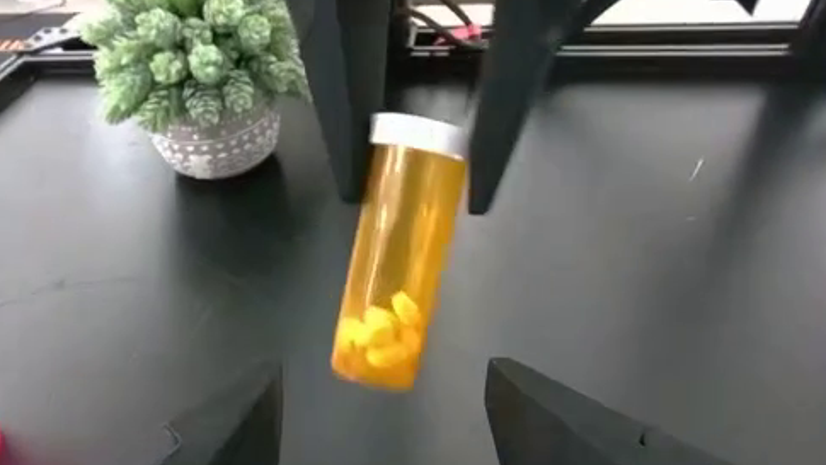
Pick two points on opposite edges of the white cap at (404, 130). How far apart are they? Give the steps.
True span ≈ 1.7 cm
Endpoints: (372, 125), (463, 142)
Apparent span = √((463 - 372)² + (142 - 125)²) = 93 px
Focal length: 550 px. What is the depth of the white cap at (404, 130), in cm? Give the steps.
Distance = focal length · true span / apparent span = 550 · 1.7 / 93 = 10.1 cm
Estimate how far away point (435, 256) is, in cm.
11.0
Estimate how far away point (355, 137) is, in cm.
12.2
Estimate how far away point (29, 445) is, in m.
0.280
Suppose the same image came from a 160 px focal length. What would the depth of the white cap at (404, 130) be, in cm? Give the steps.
Distance = focal length · true span / apparent span = 160 · 1.7 / 93 = 2.9 cm
